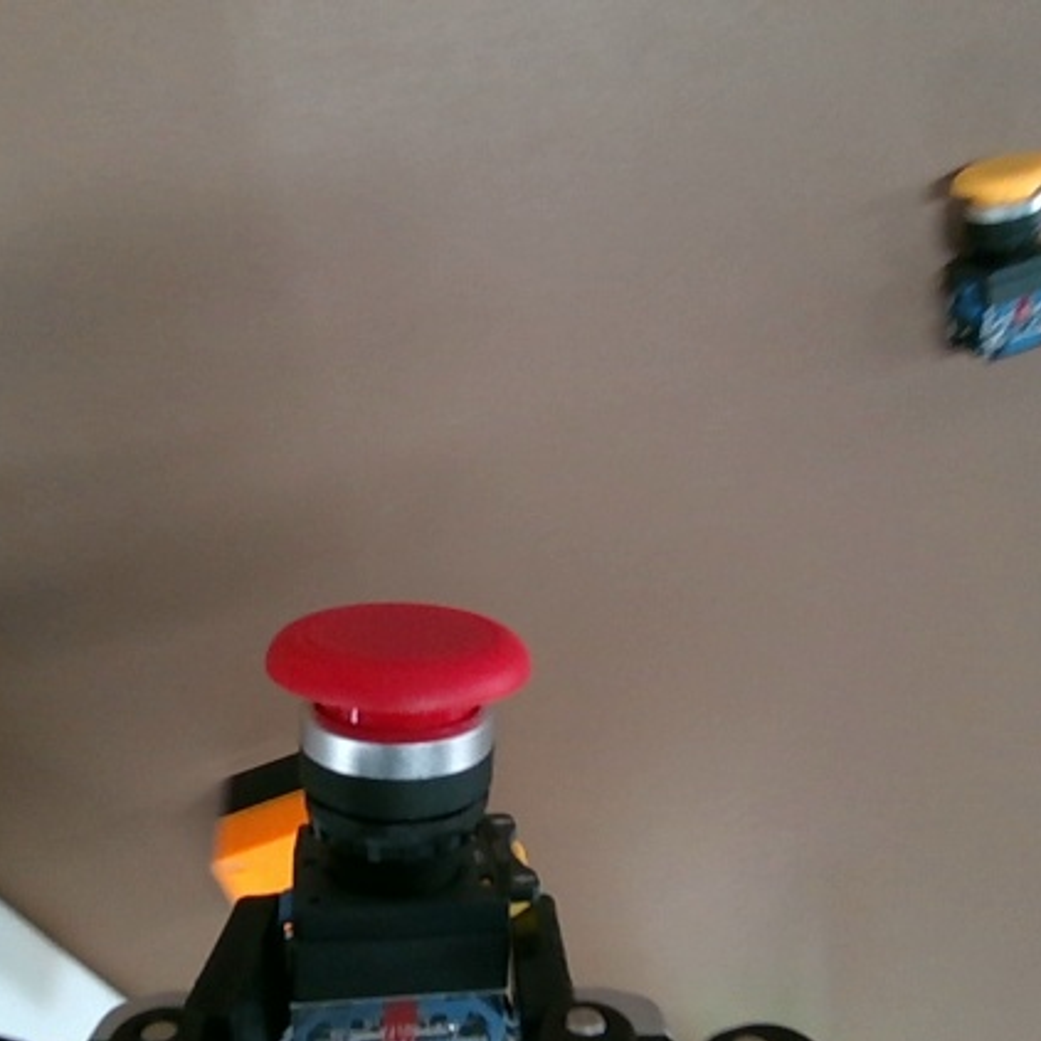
(1) Imagine someone sliding the red button at column 393, row 672 over to the yellow-capped button at column 1002, row 178. Right or left, in the image?
Solution: right
(2) Does the width of the red button at column 393, row 672 exceed 4 inches?
Solution: Nope
(3) Is the red button at column 393, row 672 supposed to come closer to the camera or go farther from the camera to get to the yellow-capped button at column 1002, row 178?
Solution: farther
(4) In the camera image, is the red button at column 393, row 672 up or down from the yellow-capped button at column 1002, row 178?
Solution: down
